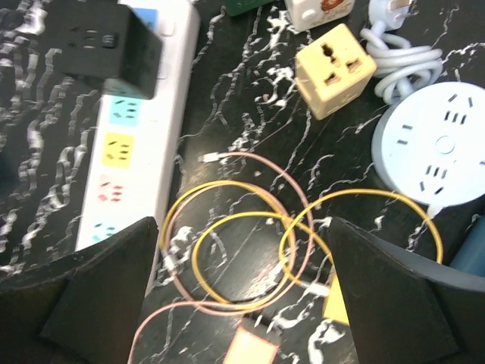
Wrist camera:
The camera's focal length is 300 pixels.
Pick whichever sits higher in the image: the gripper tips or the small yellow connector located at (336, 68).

In the image, the small yellow connector located at (336, 68) appears higher than the gripper tips.

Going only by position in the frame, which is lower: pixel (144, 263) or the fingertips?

In the frame, pixel (144, 263) appears lower than the fingertips.

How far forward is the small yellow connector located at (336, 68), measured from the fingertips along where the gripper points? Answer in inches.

Close to 5.1 inches.

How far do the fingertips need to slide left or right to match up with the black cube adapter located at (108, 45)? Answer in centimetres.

Maybe 10.4 centimetres to the left.

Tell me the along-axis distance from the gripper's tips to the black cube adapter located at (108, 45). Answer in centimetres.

Roughly 15.0 centimetres.

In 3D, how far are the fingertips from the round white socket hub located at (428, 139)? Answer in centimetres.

Roughly 18.5 centimetres.

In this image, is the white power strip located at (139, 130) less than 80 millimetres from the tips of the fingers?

no

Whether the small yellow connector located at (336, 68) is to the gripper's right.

yes

